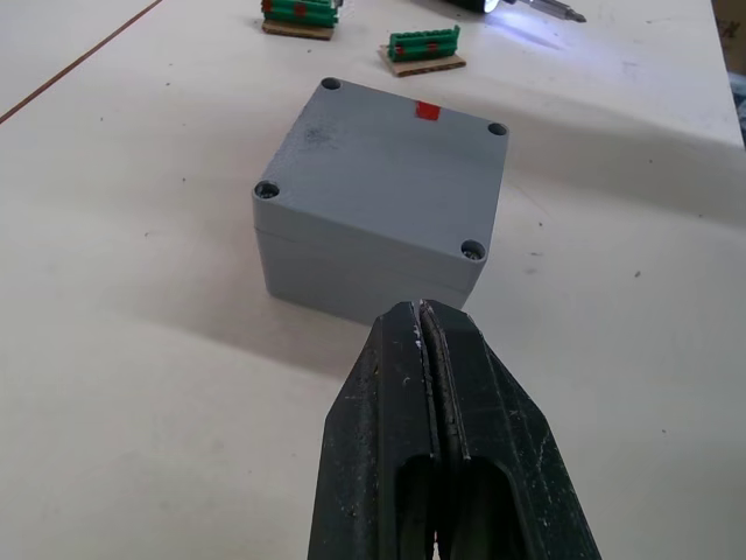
How wide do my fingers need to spread to hold the box? Tell me briefly.
74 mm wide.
Tell me if the lid is wider than 60 mm. (yes/no)
Yes.
Depth of the lid from the viewer? Tell me briefly.
That's 157 mm.
camera to the box distance pls
Tell me briefly.
Estimated at 156 mm.
